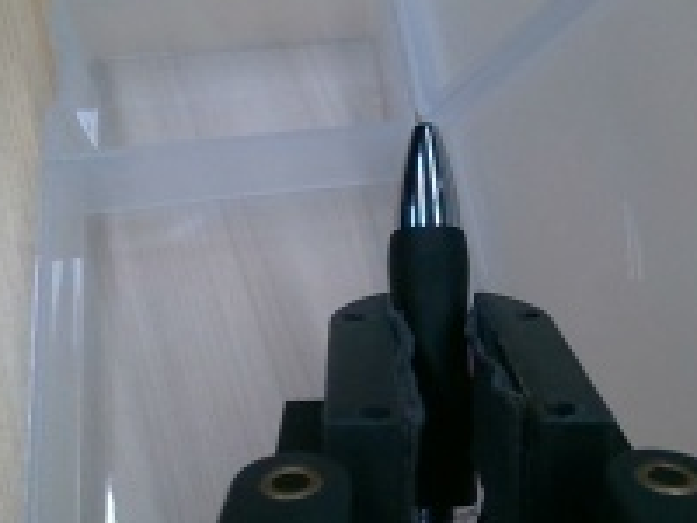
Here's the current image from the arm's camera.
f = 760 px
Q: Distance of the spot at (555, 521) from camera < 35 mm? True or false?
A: False
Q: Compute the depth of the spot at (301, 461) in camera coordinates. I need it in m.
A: 0.074 m
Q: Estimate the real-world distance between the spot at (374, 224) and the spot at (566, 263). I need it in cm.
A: 4.0 cm
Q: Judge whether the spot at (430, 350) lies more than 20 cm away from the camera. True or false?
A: False
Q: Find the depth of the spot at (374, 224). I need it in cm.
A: 16.0 cm
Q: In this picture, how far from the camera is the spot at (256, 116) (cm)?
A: 17.2 cm
